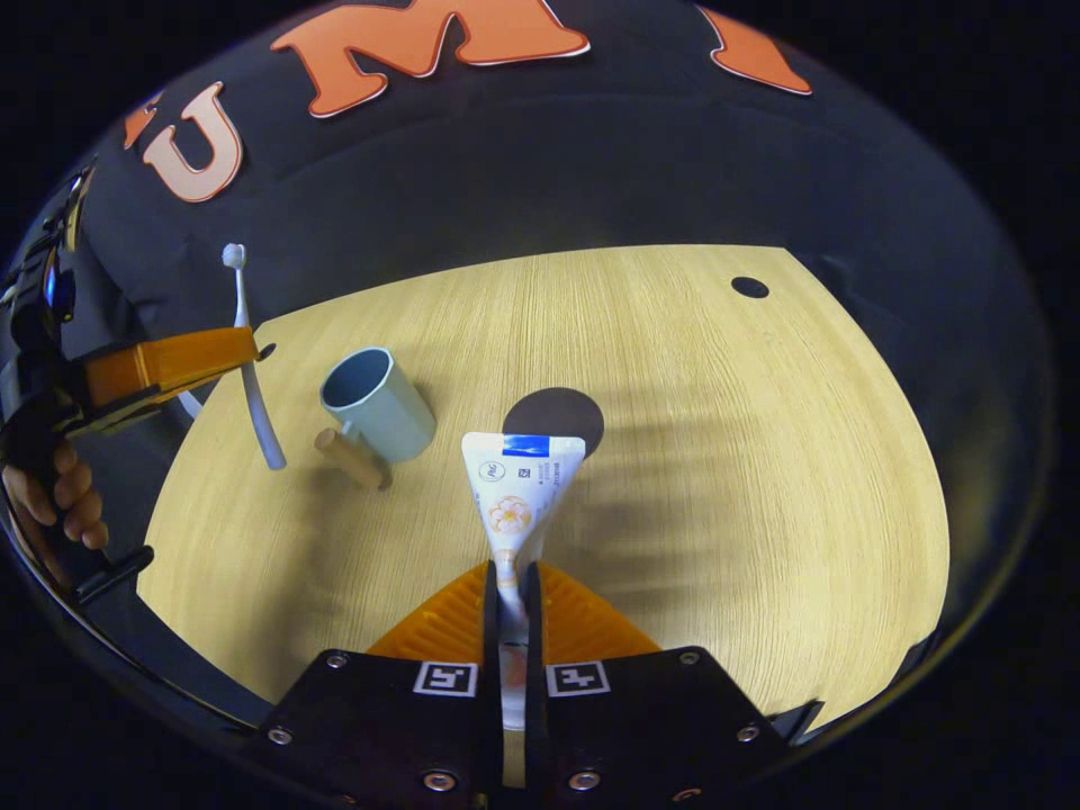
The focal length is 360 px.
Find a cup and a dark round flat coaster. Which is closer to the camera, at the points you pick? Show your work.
Cup: pixel (377, 403), depth ≈ 27.5 cm
Dark round flat coaster: pixel (556, 413), depth ≈ 31.8 cm
Depths: 27.5 < 31.8
Closer: cup
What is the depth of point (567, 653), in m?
0.079
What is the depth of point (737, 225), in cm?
36.2
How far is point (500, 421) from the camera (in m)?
0.329
